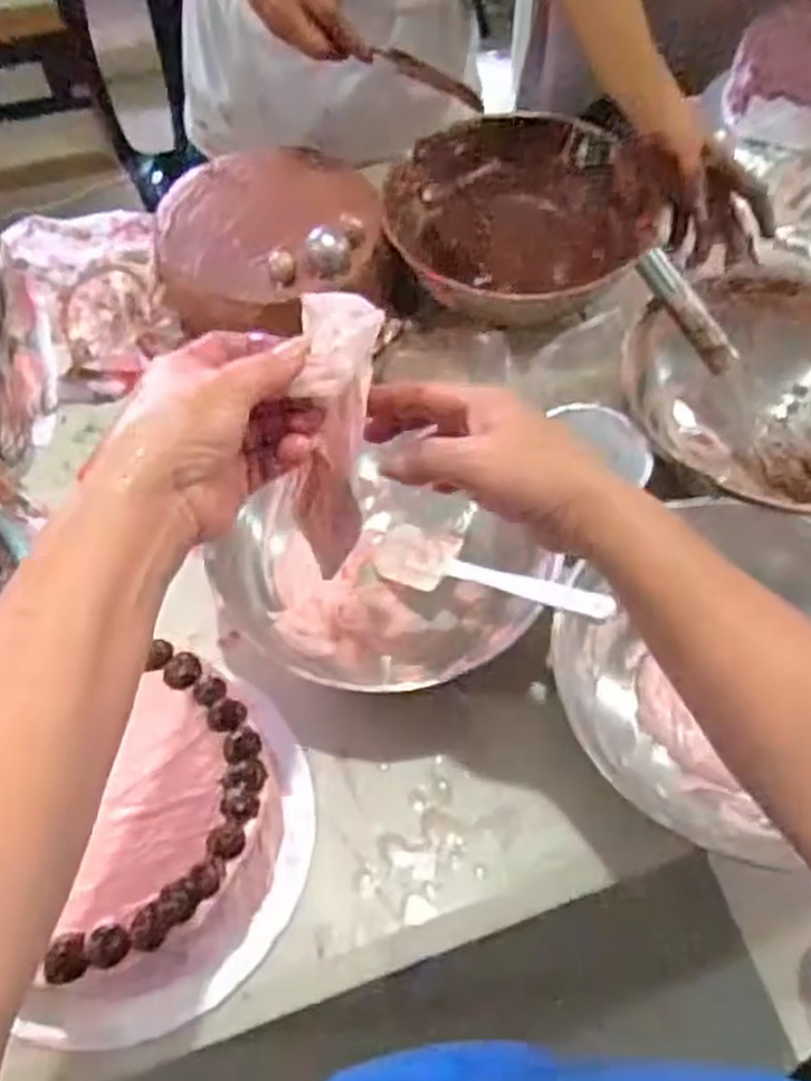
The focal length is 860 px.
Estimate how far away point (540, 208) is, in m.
0.76
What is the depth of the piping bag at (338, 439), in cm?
43.4
